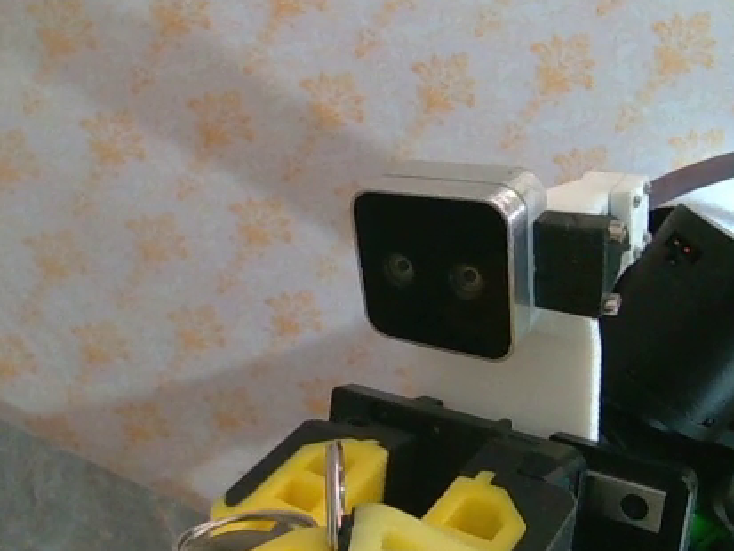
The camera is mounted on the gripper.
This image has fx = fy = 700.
Any idea how far point (359, 429) is from point (288, 175)?
1) 0.442 m
2) 0.105 m
3) 0.215 m
4) 0.051 m
-> 1
Point (422, 482) nearer to the lens than point (288, 175)?
1) Yes
2) No
-> 1
I need the actual distance from point (422, 482) to point (631, 125), not the on-screen one.
1) 0.224 m
2) 0.492 m
3) 0.332 m
4) 0.151 m
-> 2
the depth at point (576, 271)?
1) 0.160 m
2) 0.074 m
-> 1
Please report the distance between the lens and point (317, 70).
1) 0.568 m
2) 1.052 m
-> 1
